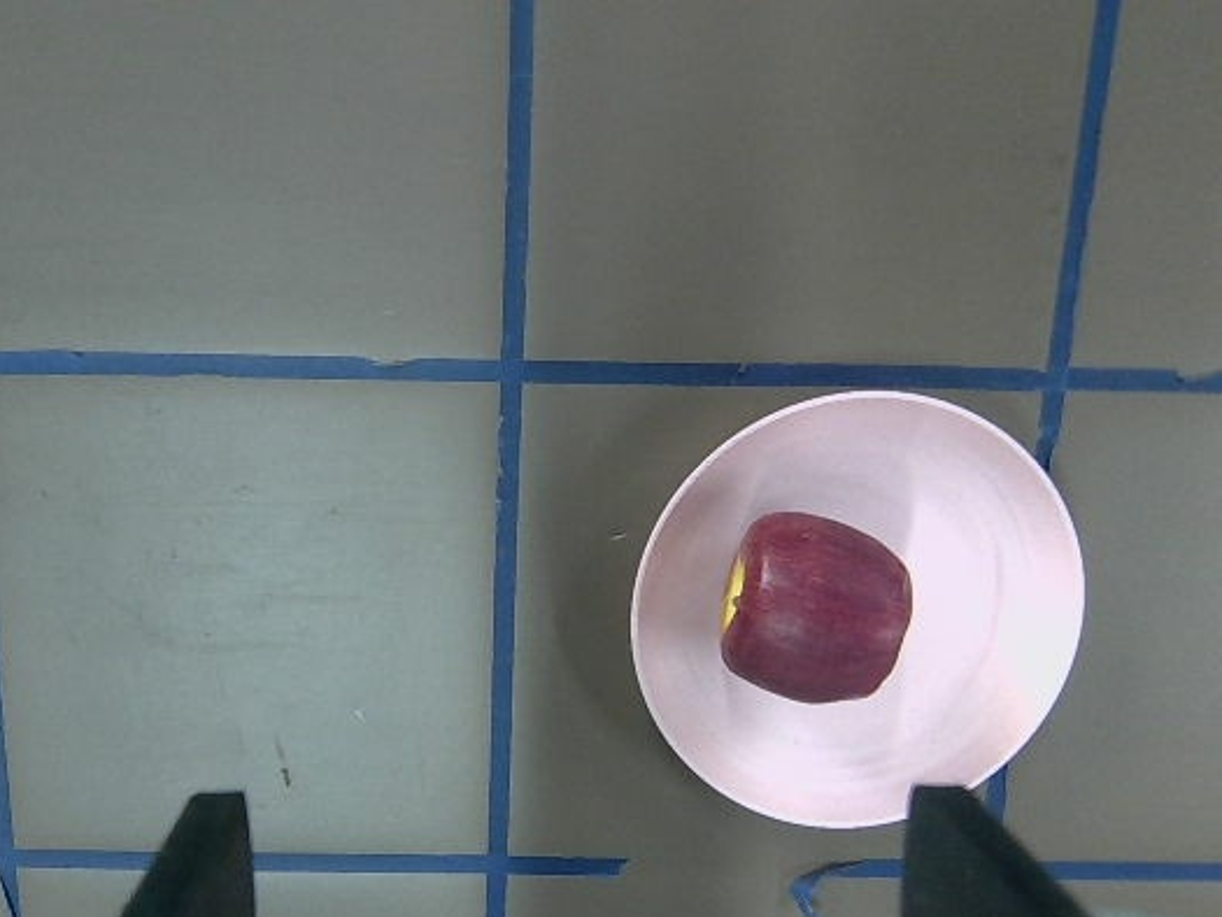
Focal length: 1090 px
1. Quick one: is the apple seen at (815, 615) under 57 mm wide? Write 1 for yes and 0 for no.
0
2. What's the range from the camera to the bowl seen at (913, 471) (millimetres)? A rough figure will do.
481 mm
